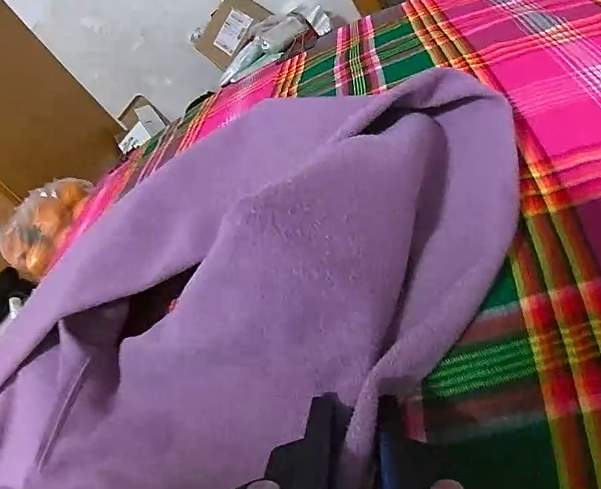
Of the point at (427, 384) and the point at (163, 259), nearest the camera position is the point at (427, 384).
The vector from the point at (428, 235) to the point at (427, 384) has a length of 0.060 metres.
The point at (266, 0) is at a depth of 1.127 metres.
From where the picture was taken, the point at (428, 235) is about 0.161 metres away.
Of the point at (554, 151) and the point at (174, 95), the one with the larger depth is the point at (174, 95).
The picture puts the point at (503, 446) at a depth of 0.101 metres.
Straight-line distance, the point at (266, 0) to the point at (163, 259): 1.184 metres.
